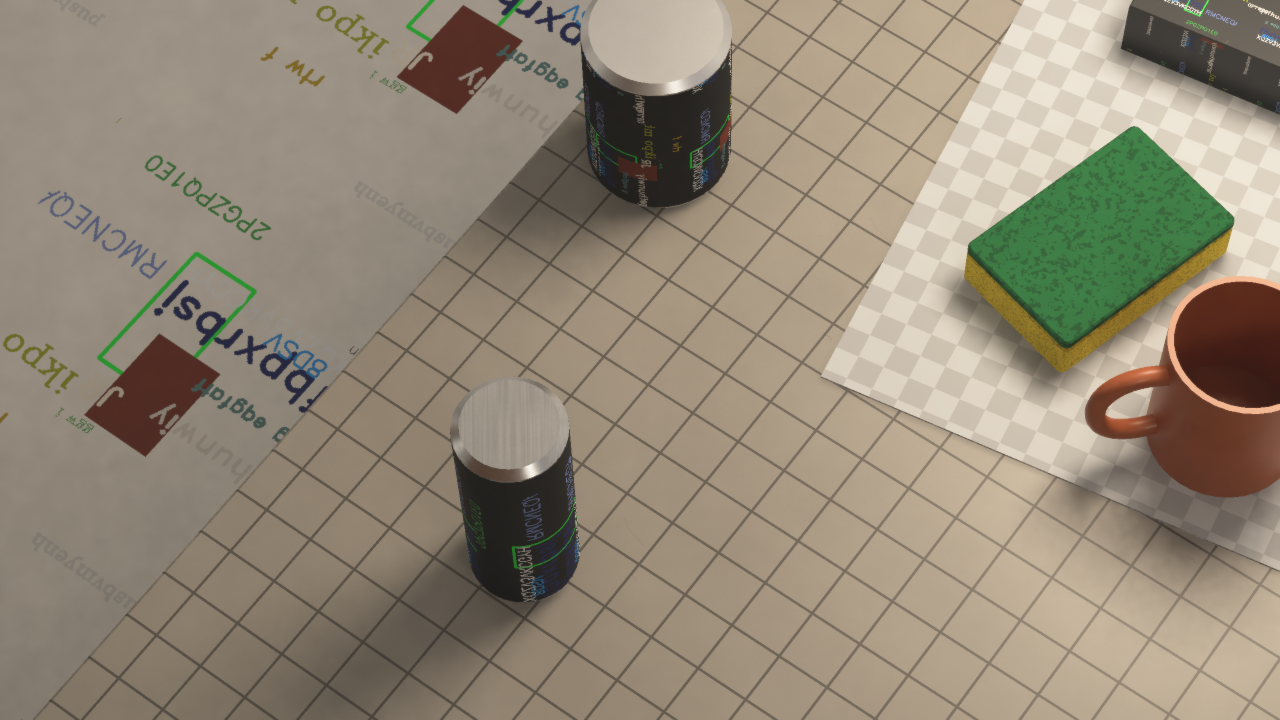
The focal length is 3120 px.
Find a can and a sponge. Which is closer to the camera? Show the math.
Can: pixel (516, 488), depth ≈ 137.9 cm
Sponge: pixel (1098, 248), depth ≈ 154.0 cm
Depths: 137.9 < 154.0
Answer: can
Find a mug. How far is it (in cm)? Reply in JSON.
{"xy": [1229, 369], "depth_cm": 153.5}
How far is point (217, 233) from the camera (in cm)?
253.2
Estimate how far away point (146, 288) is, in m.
2.507
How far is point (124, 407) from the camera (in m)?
2.454
